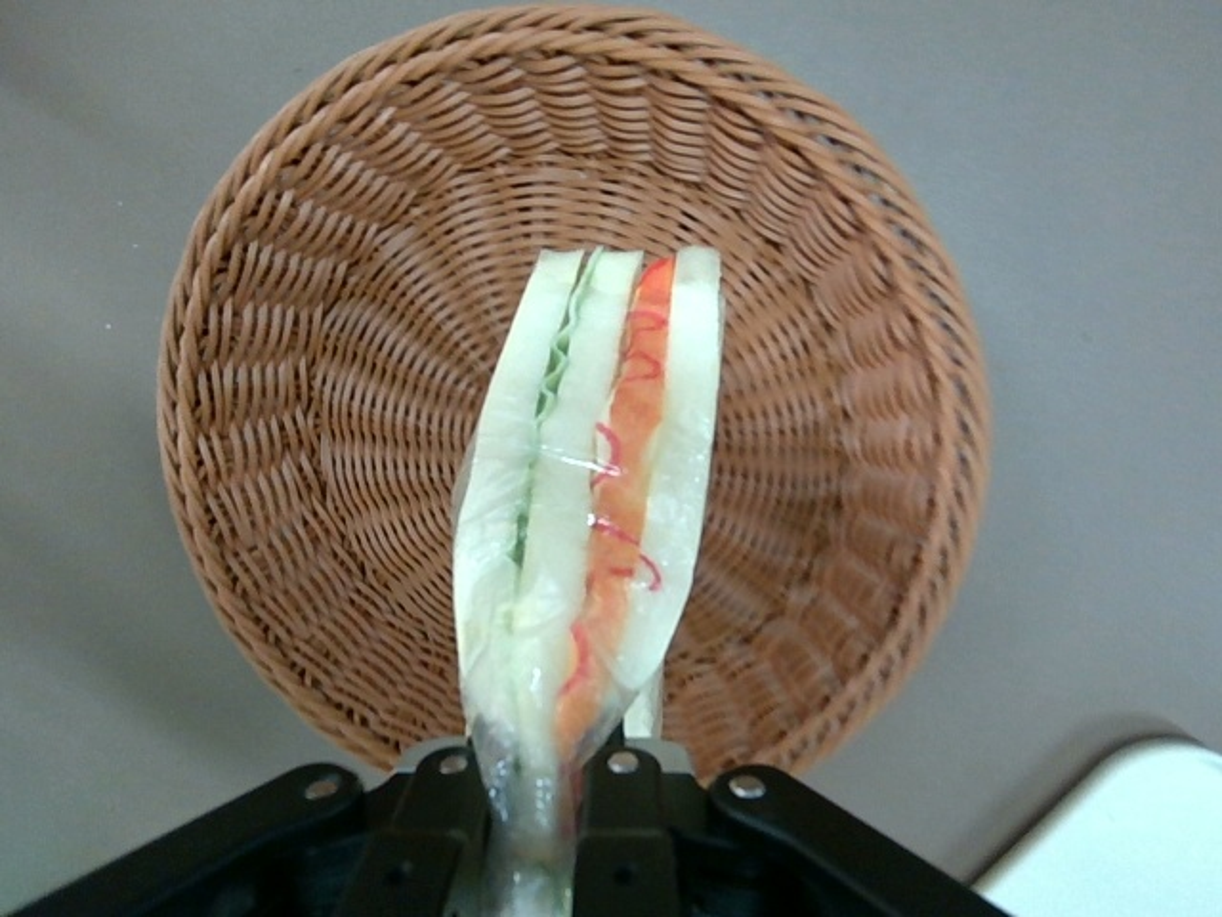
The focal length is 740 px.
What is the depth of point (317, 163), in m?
0.251
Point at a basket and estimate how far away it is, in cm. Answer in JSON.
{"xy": [308, 383], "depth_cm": 30.6}
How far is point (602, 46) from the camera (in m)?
0.222
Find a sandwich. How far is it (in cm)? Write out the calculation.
Pixel: (583, 537)
Edge pixels: (452, 563), (687, 593)
Span in pixels = √((687 − 452)² + (593 − 563)²) = 237 px
Actual span ≈ 4.5 cm
Depth = focal length × actual span ÷ span in pixels = 740 × 4.5 ÷ 237 = 14.1 cm
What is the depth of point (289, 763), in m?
0.367
